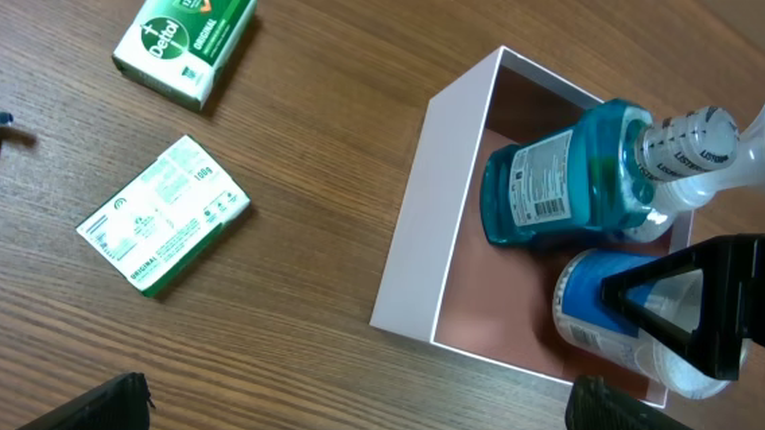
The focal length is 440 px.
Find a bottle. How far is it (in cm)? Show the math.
Position in the image: (570, 181)
Endpoints: (484, 225), (730, 116)
Apparent size = √((730 − 484)² + (225 − 116)²) = 269 px
Actual size ≈ 17.3 cm
Distance = focal length × actual size / apparent size = 440 × 17.3 / 269 = 28.3 cm
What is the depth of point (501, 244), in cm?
35.9
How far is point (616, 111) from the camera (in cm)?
24.8
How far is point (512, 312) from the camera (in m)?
0.366
